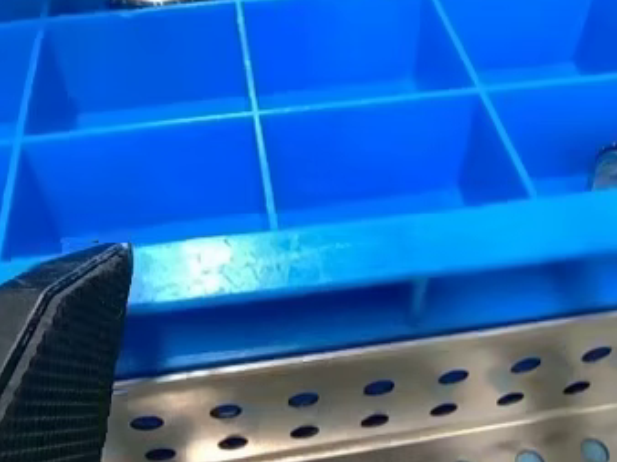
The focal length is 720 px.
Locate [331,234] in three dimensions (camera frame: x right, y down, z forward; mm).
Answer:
(4, 1, 118)

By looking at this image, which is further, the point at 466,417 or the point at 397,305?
the point at 466,417

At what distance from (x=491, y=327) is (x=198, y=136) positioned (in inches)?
3.08

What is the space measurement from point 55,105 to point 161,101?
0.101 ft

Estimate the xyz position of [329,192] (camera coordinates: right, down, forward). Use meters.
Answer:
(0.005, -0.010, 0.184)

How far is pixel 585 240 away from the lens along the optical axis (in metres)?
0.118

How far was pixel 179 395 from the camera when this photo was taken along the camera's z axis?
0.415ft

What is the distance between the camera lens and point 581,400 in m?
0.161

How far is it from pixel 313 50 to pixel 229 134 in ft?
0.181

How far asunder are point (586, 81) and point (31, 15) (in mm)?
173

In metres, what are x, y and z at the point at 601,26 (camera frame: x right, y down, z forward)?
(0.086, -0.060, 0.210)

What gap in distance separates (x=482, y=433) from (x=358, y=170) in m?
0.068

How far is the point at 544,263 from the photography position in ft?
0.384

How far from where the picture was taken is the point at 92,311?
0.085 m

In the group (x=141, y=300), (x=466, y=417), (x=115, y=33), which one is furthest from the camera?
(x=115, y=33)

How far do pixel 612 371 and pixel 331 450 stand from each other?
0.199 feet

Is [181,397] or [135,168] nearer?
[181,397]

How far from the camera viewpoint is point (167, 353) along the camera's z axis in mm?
121

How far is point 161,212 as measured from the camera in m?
0.178

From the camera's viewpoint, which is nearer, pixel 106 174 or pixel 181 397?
pixel 181 397

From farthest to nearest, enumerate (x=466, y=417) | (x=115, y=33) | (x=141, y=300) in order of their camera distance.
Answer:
(x=115, y=33)
(x=466, y=417)
(x=141, y=300)

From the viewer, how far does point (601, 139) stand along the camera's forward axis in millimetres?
184

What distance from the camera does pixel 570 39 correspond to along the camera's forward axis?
0.219m
